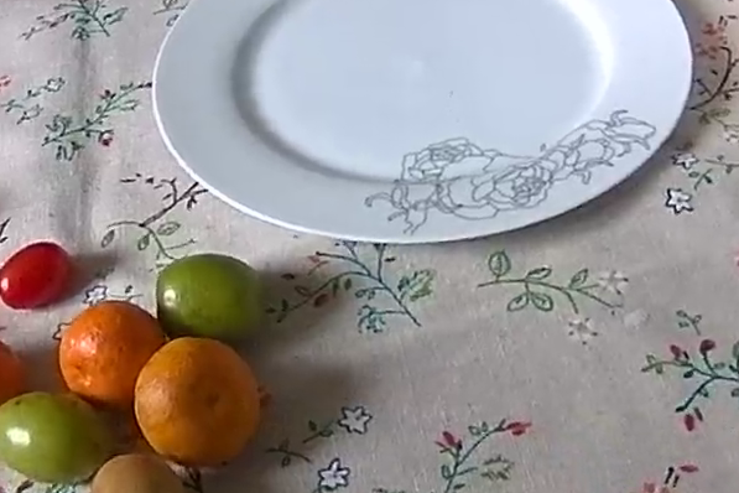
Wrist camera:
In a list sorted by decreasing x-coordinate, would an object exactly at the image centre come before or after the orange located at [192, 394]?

before

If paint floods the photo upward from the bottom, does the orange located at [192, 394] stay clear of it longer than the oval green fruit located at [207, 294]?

no

